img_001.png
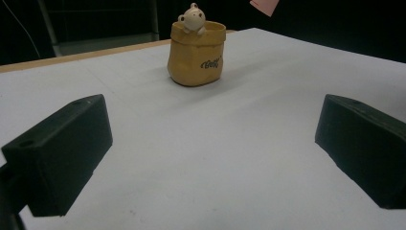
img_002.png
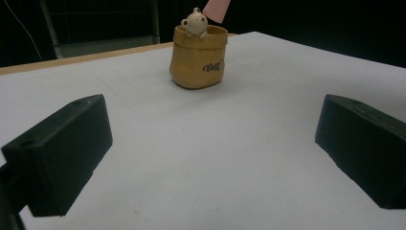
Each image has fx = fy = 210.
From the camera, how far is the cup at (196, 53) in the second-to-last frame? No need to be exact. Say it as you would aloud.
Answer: Two hundred seventy-four millimetres.
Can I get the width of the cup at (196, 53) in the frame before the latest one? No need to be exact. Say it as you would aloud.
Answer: Seventy-three millimetres.
